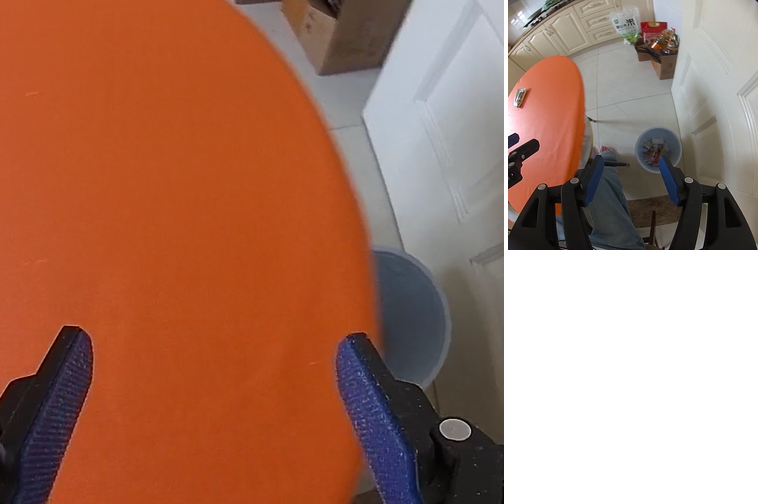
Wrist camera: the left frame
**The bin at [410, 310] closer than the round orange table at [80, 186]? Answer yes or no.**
no

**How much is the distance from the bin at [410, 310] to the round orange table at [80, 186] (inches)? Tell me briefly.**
Just about 28.6 inches.

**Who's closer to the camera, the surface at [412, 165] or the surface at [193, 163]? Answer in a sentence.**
I'd say the surface at [193, 163].

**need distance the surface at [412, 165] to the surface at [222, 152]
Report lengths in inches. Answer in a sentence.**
It comes to 30.5 inches.

